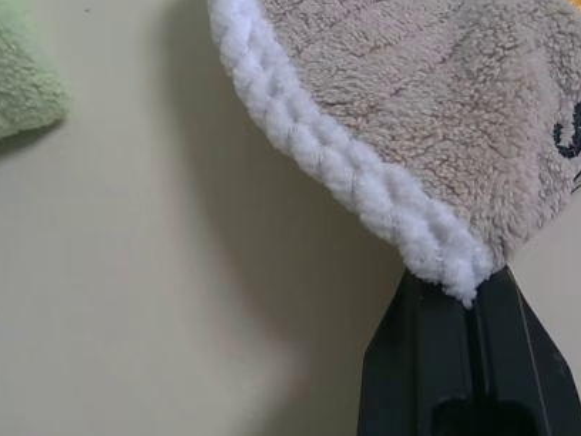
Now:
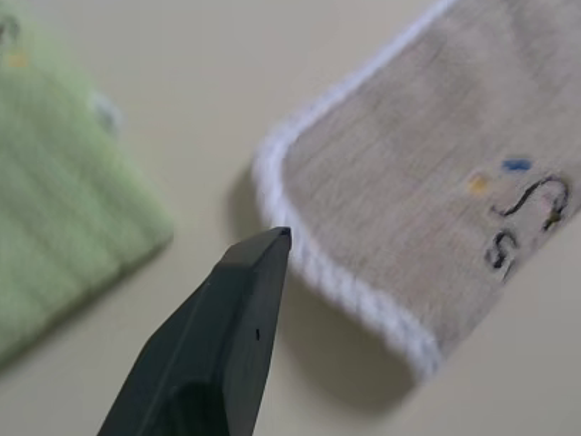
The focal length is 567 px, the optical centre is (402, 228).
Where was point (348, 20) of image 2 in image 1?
out of view
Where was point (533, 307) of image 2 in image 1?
out of view
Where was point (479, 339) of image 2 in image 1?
[527, 276]
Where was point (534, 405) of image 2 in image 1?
out of view
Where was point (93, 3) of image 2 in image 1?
out of view
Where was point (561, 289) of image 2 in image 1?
out of view
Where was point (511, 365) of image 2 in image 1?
[574, 325]
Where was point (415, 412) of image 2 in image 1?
hidden
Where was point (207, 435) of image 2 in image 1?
on the gripper
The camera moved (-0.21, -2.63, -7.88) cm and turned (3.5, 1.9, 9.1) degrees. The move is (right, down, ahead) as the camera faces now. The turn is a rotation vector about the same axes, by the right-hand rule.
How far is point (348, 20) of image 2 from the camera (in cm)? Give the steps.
Match in image 1: out of view, so can't triangulate
Depth: about 27.0 cm
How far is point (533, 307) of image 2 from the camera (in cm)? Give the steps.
Match in image 1: out of view, so can't triangulate
Depth: about 21.3 cm
